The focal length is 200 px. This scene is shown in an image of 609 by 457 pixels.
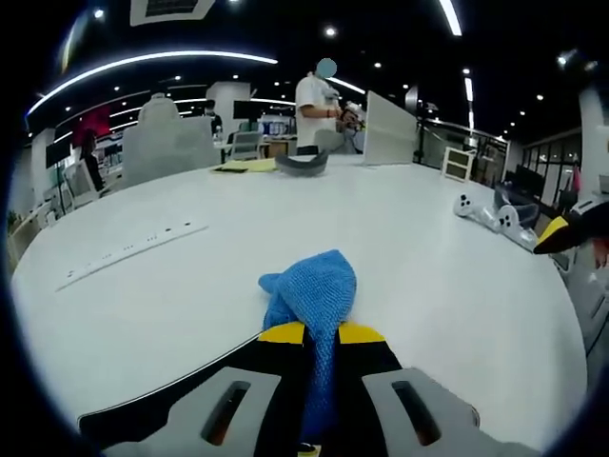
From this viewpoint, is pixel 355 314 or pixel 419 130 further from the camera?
pixel 419 130

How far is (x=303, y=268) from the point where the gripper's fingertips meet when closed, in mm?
29

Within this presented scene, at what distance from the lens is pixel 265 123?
4.929 meters

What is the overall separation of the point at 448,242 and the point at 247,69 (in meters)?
5.918

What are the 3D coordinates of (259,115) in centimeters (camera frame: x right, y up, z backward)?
(-112.0, 235.6, -345.4)

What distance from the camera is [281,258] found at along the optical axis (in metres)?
0.210

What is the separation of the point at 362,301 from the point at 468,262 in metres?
0.177

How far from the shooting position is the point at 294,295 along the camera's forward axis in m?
0.120

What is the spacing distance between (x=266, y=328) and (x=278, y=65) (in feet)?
18.690

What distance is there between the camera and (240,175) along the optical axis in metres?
0.576

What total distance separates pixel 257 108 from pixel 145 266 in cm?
416.1

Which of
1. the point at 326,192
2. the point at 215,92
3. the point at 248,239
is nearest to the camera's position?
the point at 248,239

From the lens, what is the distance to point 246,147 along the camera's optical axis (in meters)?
2.747

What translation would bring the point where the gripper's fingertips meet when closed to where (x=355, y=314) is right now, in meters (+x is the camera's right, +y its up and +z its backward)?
(0.034, -0.013, -0.022)

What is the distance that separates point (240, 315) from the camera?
5.44 inches

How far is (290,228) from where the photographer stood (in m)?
0.270

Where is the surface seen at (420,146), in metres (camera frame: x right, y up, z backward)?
(1.030, 0.851, -1.654)

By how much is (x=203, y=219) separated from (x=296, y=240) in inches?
6.38

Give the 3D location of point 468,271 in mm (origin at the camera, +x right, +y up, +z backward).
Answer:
(191, -48, -194)

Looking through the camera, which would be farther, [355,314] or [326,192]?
[326,192]

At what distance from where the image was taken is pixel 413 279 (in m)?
0.185

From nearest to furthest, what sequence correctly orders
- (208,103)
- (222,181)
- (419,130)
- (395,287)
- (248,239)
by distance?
1. (395,287)
2. (248,239)
3. (222,181)
4. (419,130)
5. (208,103)

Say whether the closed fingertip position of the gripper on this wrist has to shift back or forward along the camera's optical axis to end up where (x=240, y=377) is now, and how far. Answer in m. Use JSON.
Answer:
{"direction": "back", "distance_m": 0.071}

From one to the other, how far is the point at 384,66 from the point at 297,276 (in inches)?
210.29

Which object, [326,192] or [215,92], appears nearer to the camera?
[326,192]

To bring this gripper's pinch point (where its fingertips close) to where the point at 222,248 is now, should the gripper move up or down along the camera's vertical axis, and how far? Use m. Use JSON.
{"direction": "up", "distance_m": 0.033}

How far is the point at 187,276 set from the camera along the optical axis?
168mm
